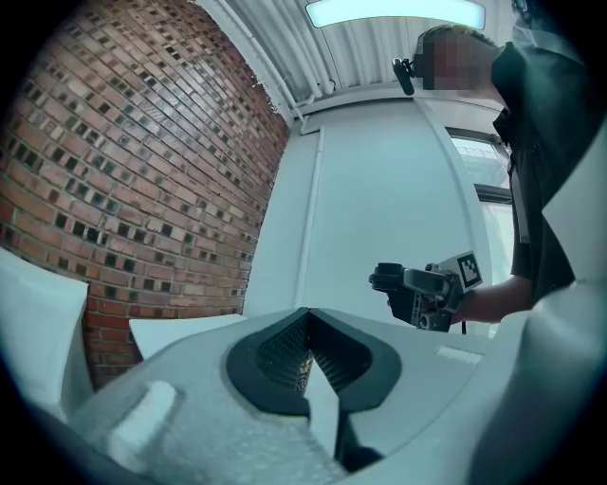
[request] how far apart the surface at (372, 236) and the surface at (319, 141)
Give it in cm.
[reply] 91.3cm
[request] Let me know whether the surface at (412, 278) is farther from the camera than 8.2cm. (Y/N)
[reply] Y
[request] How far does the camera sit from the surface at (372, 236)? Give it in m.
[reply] 0.705m
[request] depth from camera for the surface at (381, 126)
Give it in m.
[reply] 0.913m
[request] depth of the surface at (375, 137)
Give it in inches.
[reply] 35.4in
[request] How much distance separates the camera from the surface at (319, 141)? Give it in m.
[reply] 1.064m
